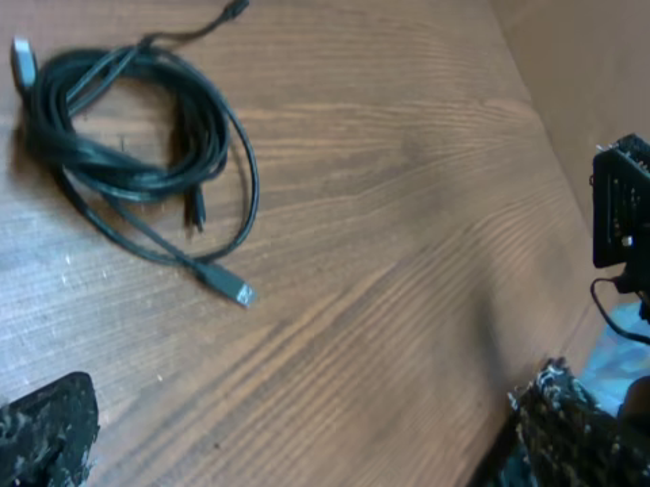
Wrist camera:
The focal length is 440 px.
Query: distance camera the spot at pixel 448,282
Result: ~46.8 cm.
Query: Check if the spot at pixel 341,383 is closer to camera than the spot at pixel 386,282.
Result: Yes.
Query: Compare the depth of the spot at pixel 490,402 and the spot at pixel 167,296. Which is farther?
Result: The spot at pixel 490,402.
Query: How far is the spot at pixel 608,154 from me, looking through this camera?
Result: ~30.6 cm.
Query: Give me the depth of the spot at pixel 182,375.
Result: ~25.0 cm.
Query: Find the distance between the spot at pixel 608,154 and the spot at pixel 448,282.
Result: ~20.3 cm.
